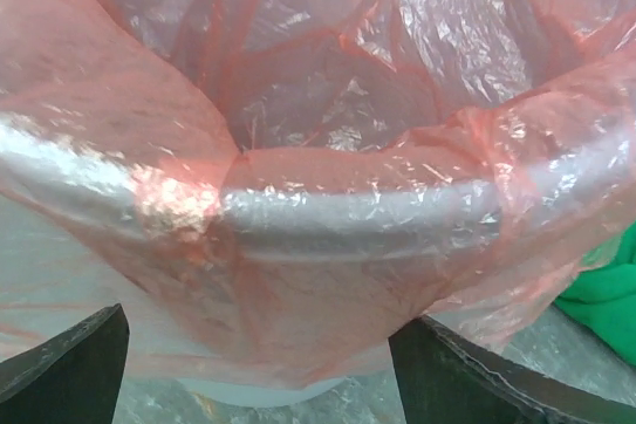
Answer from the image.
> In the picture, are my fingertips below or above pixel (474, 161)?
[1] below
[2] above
[1] below
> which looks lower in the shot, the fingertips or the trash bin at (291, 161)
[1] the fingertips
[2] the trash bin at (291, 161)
[1] the fingertips
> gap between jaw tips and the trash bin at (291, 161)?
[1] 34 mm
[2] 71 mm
[2] 71 mm
